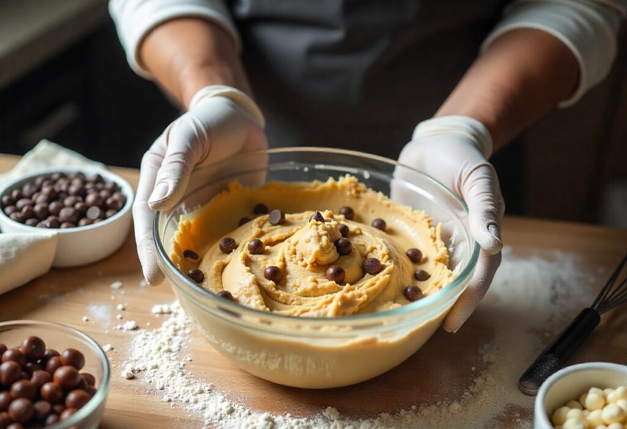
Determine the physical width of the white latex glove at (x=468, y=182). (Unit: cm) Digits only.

8.8

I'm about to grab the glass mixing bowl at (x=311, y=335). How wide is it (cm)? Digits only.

22.1

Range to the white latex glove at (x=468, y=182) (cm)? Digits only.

82.5

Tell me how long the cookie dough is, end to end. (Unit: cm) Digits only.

22.0

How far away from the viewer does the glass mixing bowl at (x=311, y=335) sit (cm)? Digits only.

68.0

